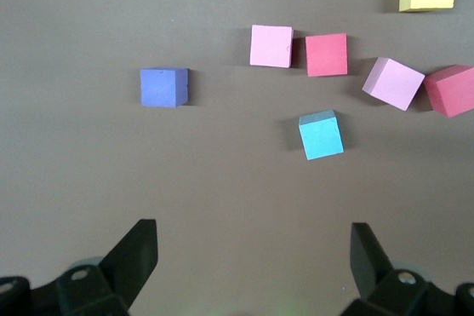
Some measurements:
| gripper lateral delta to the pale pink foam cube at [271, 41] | 4 mm to the right. |
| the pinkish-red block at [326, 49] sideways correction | 86 mm to the right. |
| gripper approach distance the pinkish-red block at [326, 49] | 342 mm. |
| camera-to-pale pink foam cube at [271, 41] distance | 494 mm. |
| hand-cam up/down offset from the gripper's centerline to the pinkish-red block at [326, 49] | 130 mm up. |
